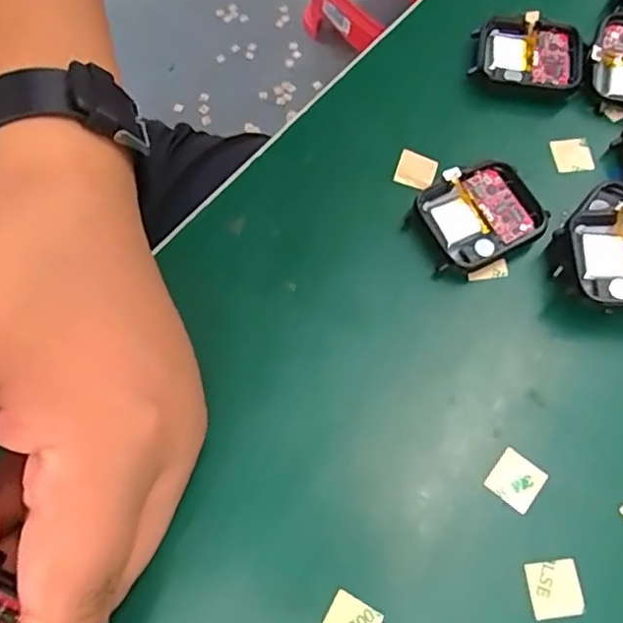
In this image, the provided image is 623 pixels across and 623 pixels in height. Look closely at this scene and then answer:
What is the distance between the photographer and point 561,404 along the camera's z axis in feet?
0.71

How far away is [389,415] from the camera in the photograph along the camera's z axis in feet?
0.71

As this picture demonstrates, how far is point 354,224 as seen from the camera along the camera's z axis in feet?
0.80

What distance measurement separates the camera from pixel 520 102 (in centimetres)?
25.8

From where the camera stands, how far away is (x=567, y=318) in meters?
0.23

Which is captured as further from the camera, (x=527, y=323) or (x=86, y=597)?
(x=527, y=323)

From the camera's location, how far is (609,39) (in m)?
0.26

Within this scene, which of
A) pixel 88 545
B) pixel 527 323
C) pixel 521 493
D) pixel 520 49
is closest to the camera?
pixel 88 545

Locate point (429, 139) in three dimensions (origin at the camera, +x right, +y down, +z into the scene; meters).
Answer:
(0.049, -0.072, 0.253)

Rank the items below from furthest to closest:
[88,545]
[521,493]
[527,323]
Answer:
[527,323] > [521,493] > [88,545]

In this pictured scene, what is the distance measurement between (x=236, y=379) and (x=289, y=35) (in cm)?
109.0

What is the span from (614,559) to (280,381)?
121 mm

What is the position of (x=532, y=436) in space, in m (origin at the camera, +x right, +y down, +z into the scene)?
(0.075, 0.042, 0.212)

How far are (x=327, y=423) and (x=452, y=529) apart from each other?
2.06 inches

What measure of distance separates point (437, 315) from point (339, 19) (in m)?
0.96

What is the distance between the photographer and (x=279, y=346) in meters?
0.23

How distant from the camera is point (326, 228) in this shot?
0.24 metres

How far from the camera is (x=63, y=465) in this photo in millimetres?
148

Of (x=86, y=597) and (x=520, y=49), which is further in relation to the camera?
(x=520, y=49)

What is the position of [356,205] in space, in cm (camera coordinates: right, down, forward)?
(1.8, -4.3, 24.6)

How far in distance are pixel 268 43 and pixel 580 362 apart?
3.574 feet

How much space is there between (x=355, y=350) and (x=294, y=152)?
0.292 ft
